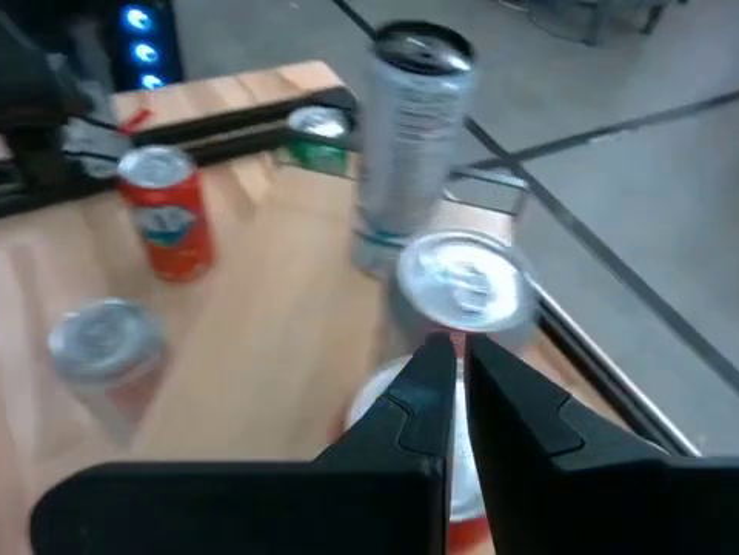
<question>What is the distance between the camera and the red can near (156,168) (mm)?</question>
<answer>It's about 418 mm away.</answer>
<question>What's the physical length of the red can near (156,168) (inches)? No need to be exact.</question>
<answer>Best guess, 5 in.</answer>
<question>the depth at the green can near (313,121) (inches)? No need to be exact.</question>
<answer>That's 19 in.</answer>
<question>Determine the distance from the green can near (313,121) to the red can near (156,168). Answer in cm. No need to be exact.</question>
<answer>15 cm</answer>
